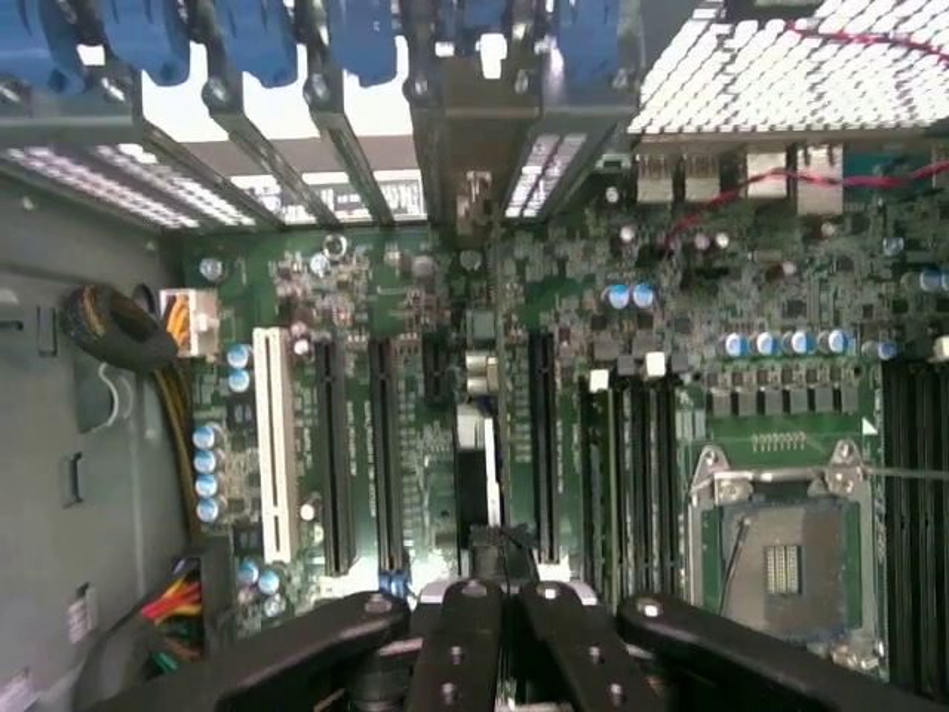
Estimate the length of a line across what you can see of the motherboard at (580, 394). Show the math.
Actual size ~ 27.4 cm
Edge pixels: (195, 374), (883, 411)
Size in pixels = sqrt((883 - 195)**2 + (411 - 374)**2) = 689 px
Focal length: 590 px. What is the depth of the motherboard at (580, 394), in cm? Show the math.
Depth = focal length * actual size / size in pixels = 590 * 27.4 / 689 = 23.5 cm
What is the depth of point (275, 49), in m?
0.106
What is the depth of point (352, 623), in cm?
9.4
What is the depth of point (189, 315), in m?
0.201
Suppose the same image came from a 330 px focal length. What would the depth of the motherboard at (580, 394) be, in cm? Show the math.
Depth = focal length * actual size / size in pixels = 330 * 27.4 / 689 = 13.1 cm
